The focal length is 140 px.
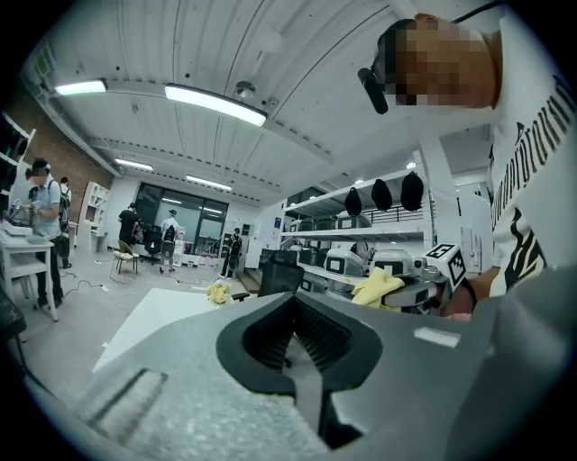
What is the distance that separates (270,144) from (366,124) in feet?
5.188

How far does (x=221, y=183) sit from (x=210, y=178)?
23.23 inches

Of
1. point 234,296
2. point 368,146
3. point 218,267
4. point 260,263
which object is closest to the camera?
point 234,296

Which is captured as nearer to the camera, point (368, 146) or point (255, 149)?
point (368, 146)

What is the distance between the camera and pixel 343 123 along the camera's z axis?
153.0 centimetres

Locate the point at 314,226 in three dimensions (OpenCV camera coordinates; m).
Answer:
(0.318, -0.022, 1.834)

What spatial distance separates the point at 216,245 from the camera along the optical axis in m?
4.695

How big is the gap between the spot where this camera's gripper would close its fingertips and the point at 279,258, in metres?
1.539

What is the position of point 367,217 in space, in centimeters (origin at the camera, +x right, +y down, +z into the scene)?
(80.6, -11.2, 132.6)

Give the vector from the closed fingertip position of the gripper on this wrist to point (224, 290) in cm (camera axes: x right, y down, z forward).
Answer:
(-47.1, 38.8, 74.9)

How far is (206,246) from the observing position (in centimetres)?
454.9

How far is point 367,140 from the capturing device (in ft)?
5.579

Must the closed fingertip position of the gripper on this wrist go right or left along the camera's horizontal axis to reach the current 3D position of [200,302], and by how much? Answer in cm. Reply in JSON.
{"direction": "left", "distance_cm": 63.0}

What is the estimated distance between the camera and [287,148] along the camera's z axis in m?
2.260

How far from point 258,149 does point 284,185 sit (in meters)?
1.467

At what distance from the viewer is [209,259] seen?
13.985ft

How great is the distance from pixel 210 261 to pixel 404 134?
5.792 meters

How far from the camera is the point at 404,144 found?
59.12 inches

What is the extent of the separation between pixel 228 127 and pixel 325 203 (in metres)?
2.003

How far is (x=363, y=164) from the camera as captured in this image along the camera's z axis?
220.1 centimetres

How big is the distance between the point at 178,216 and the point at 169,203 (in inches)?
25.47

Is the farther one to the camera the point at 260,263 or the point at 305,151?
the point at 260,263

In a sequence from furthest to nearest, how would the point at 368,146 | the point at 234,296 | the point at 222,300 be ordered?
the point at 368,146 → the point at 234,296 → the point at 222,300

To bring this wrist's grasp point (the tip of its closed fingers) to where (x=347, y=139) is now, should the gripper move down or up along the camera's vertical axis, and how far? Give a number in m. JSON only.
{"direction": "up", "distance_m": 1.413}

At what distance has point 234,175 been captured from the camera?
3322 mm

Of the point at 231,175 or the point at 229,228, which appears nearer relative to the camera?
the point at 231,175

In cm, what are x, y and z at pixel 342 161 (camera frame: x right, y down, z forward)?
(93.0, -120.8, 224.8)
